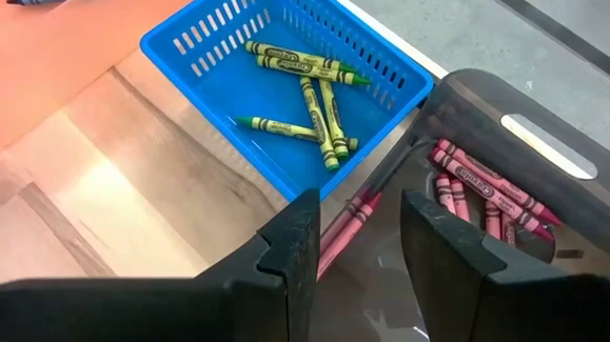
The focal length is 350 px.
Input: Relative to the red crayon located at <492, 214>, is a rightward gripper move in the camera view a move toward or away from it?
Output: toward
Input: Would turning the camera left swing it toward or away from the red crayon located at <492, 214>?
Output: away from
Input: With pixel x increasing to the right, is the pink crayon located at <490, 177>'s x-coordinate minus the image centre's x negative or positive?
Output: positive
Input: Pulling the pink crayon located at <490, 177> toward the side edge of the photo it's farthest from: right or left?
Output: left
